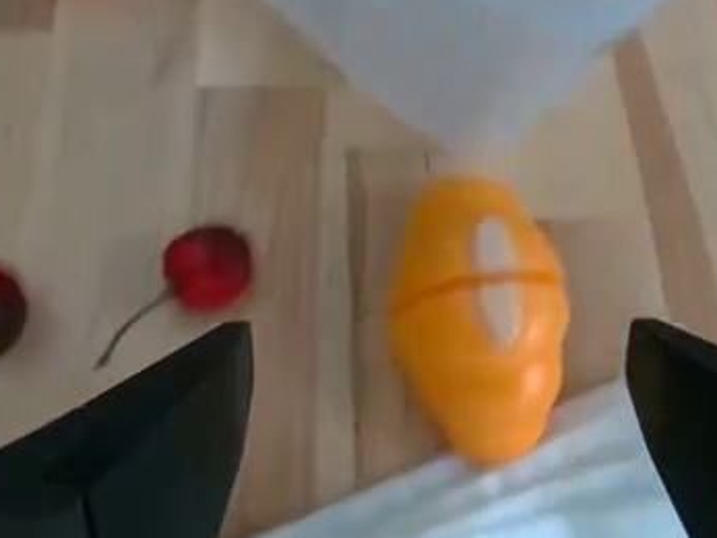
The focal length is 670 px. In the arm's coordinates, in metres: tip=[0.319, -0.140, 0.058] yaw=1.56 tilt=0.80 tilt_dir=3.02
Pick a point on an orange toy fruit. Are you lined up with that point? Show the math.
Orange toy fruit: pixel (480, 305)
Where the gripper would land if lowered vertically: (396, 418)
Error right in the picture ≈ 0.015 m
Error up in the picture ≈ 0.020 m
Picture right, in the arm's axes = (cos(yaw), sin(yaw)) = (cos(1.56), sin(1.56)) = (0.011, 1.000)
Picture up, in the arm's axes = (-sin(yaw), cos(yaw)) = (-1.000, 0.011)
Move = error right × picture right + error up × picture up = 0.015 × (0.011, 1.000) + 0.020 × (-1.000, 0.011) = (-0.020, 0.015) m
Target = tip + move = (0.319, -0.140) + (-0.020, 0.015) = (0.299, -0.125) m
Length of the move = √((-0.020)² + 0.015²) = 0.025 m
Lined up (within 0.02 m)? 0.025 ≥ 0.02, so no
